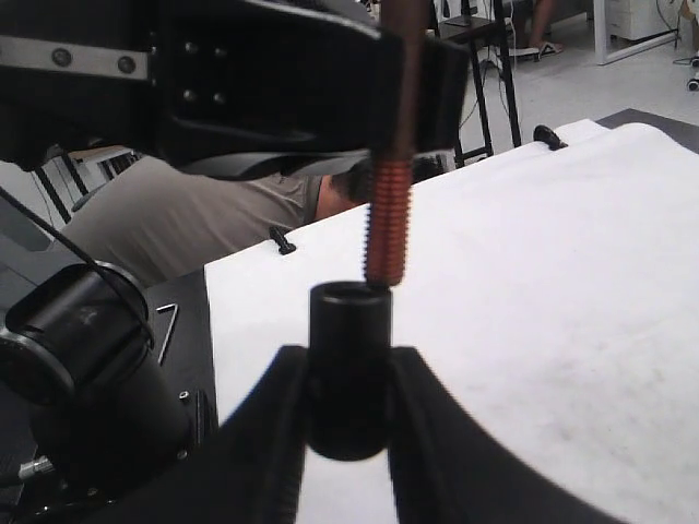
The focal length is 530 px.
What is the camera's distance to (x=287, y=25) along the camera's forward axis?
0.120 metres

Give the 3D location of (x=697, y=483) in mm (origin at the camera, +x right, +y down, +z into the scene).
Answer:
(203, 143, 313)

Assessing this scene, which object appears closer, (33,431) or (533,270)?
(33,431)

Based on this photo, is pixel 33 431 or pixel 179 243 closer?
pixel 33 431

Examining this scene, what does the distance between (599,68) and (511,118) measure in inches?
55.47

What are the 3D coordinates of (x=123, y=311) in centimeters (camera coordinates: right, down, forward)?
(-16.6, 5.5, 39.8)

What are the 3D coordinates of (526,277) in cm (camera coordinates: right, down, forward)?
(17.4, 3.9, 52.2)

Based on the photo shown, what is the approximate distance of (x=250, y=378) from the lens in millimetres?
504

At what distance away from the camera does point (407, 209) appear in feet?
0.376

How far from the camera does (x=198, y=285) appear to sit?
0.690 m

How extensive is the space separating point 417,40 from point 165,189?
789mm

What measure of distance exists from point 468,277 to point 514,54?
353.7 centimetres

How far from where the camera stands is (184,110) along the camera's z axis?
0.142 metres

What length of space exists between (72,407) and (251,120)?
1.045ft

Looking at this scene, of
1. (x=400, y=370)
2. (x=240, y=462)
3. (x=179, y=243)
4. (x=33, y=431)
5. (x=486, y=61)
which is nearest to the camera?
(x=240, y=462)

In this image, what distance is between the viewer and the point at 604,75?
3.035 meters

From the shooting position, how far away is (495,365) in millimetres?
435

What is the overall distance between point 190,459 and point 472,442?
0.040 metres

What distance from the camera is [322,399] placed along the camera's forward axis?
4.25 inches

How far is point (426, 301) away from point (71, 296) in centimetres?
31.3

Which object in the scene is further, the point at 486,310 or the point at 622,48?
the point at 622,48

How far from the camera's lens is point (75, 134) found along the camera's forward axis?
151mm

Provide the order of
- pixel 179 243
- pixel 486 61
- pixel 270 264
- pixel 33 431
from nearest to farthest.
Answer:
pixel 33 431 → pixel 270 264 → pixel 179 243 → pixel 486 61
